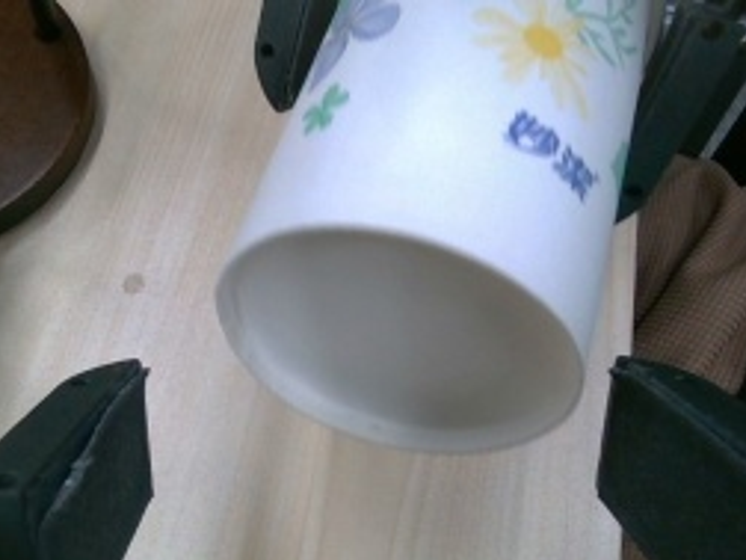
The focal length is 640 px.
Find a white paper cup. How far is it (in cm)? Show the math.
Position in the image: (412, 280)
Edge pixels: (264, 177), (608, 239)
Apparent size = √((608 − 264)² + (239 − 177)²) = 350 px
Actual size ≈ 4.7 cm
Distance = focal length × actual size / apparent size = 640 × 4.7 / 350 = 8.6 cm
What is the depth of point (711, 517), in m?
0.074
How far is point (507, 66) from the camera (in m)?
0.084
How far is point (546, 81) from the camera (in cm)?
8.4
